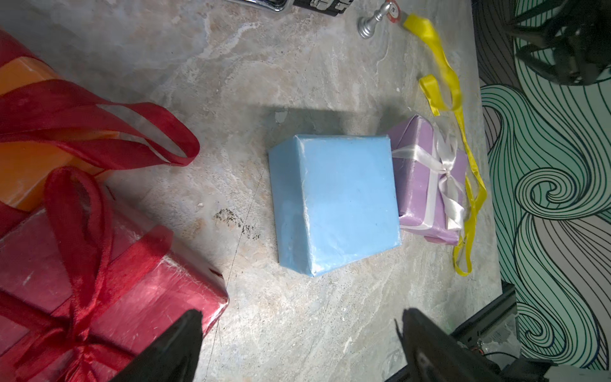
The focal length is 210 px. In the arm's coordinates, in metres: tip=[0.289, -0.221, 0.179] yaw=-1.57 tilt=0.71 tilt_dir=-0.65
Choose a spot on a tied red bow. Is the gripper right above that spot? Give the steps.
Tied red bow: pixel (79, 231)
Going straight down, the gripper lands at: (231, 252)
Offset right in the picture: about -0.104 m
Offset up in the picture: about 0.033 m
Picture right, in the arm's axes = (cos(yaw), sin(yaw)) = (cos(-1.57), sin(-1.57)) = (0.001, -1.000)
Picture up, in the arm's axes = (-sin(yaw), cos(yaw)) = (1.000, 0.001)
Move = offset right * picture right + offset up * picture up = -0.104 * (0.001, -1.000) + 0.033 * (1.000, 0.001) = (0.033, 0.104) m
New position = tip + move = (0.289, -0.221) + (0.033, 0.104) = (0.322, -0.117) m
Length of the move = sqrt(0.033^2 + 0.104^2) = 0.109 m
Lined up (within 0.02 m)? 0.109 >= 0.02, so no
